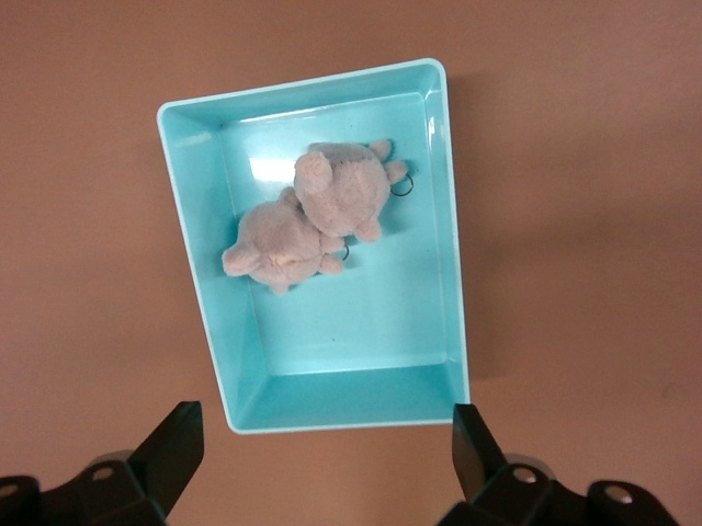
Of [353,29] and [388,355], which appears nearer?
[353,29]

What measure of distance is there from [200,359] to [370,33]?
419 mm

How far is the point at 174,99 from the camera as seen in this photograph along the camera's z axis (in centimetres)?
45.1

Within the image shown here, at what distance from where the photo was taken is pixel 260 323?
50.7 cm

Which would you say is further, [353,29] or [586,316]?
[586,316]

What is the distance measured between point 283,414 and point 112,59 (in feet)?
1.37

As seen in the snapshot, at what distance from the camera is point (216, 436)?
55.5 cm

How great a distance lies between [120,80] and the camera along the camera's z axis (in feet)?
1.48

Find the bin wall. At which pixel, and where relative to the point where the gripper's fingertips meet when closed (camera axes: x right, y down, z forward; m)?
(202, 258), offset (-0.135, -0.071, 0.242)

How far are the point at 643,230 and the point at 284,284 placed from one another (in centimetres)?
37.8

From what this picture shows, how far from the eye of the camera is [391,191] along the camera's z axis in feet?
1.49

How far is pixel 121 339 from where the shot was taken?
532 millimetres

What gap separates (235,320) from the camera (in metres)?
0.46

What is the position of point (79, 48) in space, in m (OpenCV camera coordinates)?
(-0.292, -0.233, 0.447)

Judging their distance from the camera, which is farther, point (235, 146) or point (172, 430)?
point (235, 146)

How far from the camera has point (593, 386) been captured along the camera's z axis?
487mm

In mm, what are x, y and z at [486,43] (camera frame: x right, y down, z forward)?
(128, -218, 409)

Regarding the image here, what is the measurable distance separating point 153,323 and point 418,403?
0.33 meters
